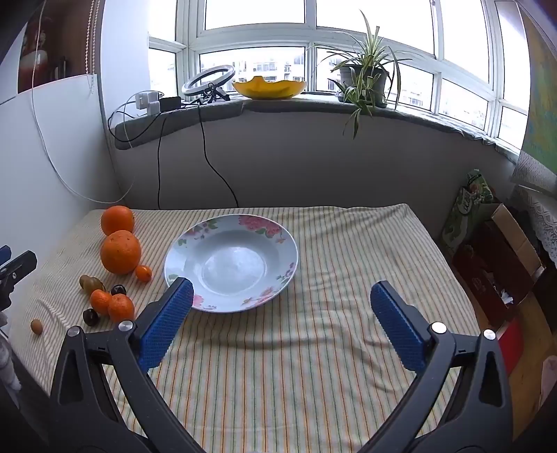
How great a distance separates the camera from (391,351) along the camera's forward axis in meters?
0.178

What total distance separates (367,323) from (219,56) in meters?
1.404

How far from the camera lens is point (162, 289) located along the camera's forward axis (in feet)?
0.839

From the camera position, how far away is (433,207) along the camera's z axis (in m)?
0.612

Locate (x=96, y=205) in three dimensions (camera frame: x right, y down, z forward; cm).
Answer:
(-55.0, -4.3, 46.7)

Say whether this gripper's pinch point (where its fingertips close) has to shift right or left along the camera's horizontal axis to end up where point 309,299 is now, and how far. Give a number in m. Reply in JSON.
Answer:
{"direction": "right", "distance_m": 0.035}

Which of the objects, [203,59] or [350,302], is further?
[203,59]

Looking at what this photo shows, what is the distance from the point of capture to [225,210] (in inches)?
16.26

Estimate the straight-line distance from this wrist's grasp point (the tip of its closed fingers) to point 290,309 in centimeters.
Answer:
12.8

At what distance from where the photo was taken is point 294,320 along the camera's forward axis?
22.4 centimetres

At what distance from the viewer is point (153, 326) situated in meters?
0.064

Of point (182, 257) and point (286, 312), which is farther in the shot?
point (182, 257)

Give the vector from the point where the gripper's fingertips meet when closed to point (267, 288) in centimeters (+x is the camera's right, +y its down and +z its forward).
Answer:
(-1.5, 4.3, 11.1)

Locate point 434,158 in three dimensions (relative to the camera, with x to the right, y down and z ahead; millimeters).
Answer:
(474, -187, 510)

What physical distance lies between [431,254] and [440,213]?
493 mm

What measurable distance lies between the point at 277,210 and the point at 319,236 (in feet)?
0.345

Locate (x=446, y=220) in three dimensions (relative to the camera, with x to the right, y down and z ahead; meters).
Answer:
(0.640, 0.003, 0.641)

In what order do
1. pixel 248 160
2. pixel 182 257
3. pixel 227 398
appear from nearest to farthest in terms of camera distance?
1. pixel 227 398
2. pixel 182 257
3. pixel 248 160

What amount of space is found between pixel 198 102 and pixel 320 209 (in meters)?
0.419

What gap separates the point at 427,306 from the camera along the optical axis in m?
0.214

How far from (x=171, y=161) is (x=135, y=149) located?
5.17 inches

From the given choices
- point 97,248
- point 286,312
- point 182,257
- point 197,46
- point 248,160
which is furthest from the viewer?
point 197,46

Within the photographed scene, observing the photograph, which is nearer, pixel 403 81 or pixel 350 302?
pixel 350 302

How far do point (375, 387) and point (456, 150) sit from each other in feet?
2.288

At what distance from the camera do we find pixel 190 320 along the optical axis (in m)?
0.218

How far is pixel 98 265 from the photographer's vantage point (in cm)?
28.0

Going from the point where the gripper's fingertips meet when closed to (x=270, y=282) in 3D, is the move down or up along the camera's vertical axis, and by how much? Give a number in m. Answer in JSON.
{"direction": "down", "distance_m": 0.039}
